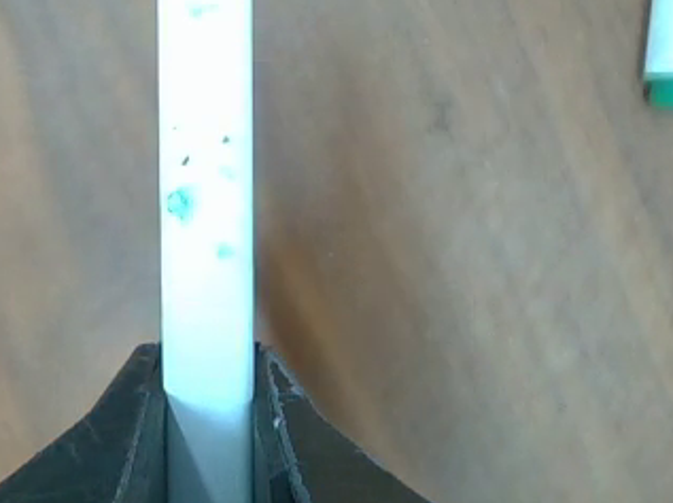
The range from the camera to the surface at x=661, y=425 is 0.20 metres.
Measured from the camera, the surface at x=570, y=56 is 0.19 metres away.
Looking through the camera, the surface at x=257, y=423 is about 0.11 metres away.
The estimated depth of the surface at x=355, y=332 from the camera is 0.20 metres.
